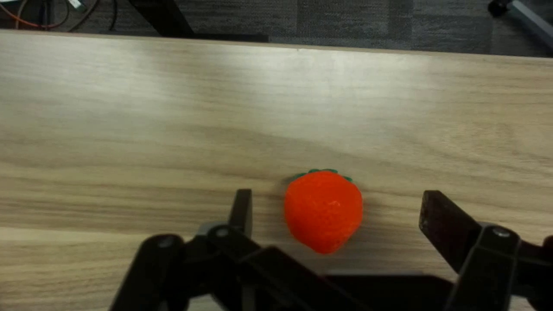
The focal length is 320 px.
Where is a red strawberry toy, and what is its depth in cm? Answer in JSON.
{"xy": [324, 211], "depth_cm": 16.9}
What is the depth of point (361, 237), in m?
0.214
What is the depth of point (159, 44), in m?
0.198
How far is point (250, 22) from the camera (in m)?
1.240
